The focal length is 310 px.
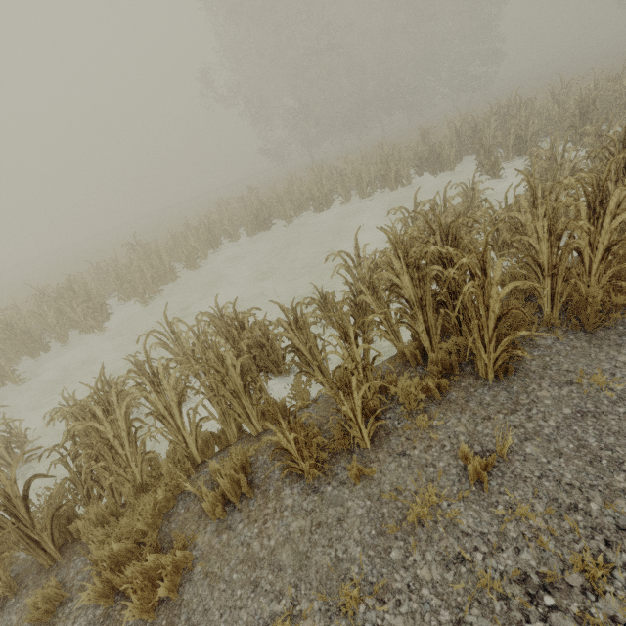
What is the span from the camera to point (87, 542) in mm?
3379

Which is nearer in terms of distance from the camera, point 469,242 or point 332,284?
point 469,242

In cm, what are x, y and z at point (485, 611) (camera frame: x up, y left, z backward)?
(-210, -121, -220)

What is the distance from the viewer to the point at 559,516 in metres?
2.50

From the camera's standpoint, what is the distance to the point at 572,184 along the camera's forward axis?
147 inches

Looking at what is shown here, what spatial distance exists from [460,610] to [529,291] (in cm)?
406

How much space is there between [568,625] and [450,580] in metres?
0.71

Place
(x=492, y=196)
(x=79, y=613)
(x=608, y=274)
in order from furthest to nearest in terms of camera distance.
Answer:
(x=492, y=196), (x=608, y=274), (x=79, y=613)

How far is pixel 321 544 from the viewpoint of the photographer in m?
2.88

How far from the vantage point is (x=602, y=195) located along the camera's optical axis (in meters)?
3.43

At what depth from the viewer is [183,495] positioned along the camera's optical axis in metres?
3.83

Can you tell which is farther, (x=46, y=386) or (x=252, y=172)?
(x=252, y=172)

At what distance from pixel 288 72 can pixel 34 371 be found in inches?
1059

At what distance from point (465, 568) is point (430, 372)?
2.00 metres

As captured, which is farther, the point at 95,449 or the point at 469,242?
the point at 95,449

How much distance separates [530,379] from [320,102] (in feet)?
106

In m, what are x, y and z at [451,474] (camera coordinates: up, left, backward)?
(-1.57, -1.34, -3.03)

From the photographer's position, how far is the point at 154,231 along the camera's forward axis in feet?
88.3

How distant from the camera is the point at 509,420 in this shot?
3.30m

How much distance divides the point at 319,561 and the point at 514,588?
1500 millimetres

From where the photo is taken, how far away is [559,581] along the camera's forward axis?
7.20ft

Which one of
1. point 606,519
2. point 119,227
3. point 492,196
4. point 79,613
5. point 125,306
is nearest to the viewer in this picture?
point 606,519

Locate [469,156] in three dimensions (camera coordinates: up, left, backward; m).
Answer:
(7.77, -7.72, -15.48)
